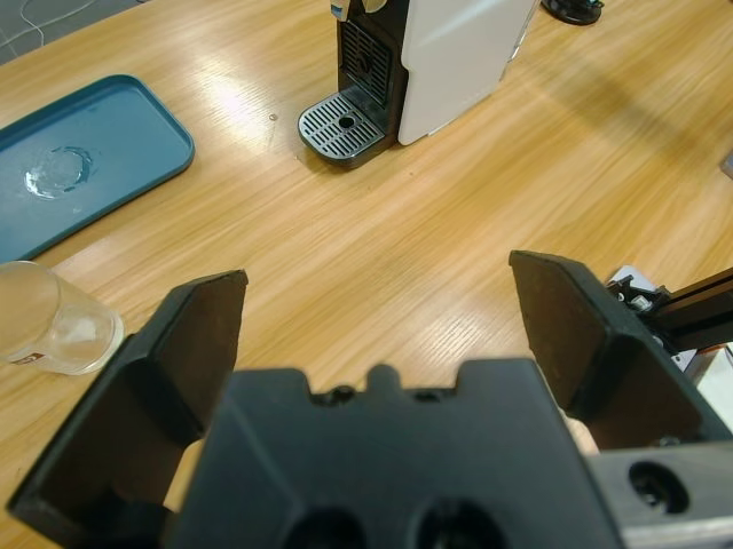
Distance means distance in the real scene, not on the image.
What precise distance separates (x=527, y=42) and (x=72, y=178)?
2.060 ft

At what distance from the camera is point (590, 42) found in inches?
20.70

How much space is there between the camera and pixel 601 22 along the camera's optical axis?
1.806 ft

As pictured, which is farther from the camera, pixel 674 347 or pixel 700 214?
pixel 700 214

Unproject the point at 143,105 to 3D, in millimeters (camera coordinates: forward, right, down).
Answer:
(395, -270, -224)

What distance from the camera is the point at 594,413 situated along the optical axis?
83mm

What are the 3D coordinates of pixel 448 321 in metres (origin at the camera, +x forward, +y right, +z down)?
(0.342, 0.075, 0.026)

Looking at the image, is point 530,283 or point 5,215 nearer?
point 530,283

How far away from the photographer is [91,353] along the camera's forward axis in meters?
0.282

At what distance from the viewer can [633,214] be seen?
1.351 ft

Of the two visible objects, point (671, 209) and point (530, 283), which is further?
point (671, 209)

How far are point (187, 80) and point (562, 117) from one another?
0.490 meters

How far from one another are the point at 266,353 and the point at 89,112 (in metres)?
0.357

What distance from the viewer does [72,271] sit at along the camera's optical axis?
1.057 ft

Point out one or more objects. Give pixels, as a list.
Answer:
- glass (52,321)

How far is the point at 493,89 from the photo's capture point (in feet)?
1.475

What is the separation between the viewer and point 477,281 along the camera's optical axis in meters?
0.361

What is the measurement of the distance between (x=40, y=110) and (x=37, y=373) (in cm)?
29.8
